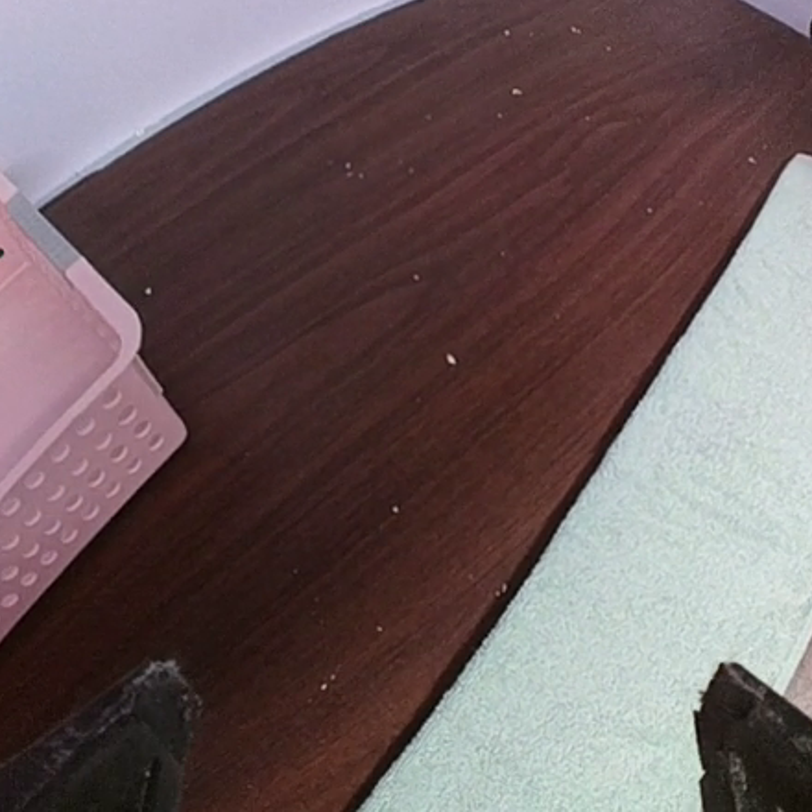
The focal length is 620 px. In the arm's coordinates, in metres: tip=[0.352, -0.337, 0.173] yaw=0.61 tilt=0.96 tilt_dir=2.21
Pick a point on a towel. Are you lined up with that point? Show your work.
Towel: pixel (698, 554)
Where the gripper would land if it went straight down: (455, 715)
Gap right in the picture: about 0.107 m
Gap up in the picture: about 0.063 m
Picture right, in the arm's axes = (cos(yaw), sin(yaw)) = (cos(0.61), sin(0.61)) = (0.820, 0.573)
Picture up, in the arm's axes = (-sin(yaw), cos(yaw)) = (-0.573, 0.820)
Move = gap right * picture right + gap up * picture up = 0.107 * (0.820, 0.573) + 0.063 * (-0.573, 0.820) = (0.052, 0.113) m
Target = tip + move = (0.352, -0.337) + (0.052, 0.113) = (0.404, -0.224) m
Distance to move = sqrt(0.052^2 + 0.113^2) = 0.124 m
Lined up (within 0.02 m)? 0.124 >= 0.02, so no
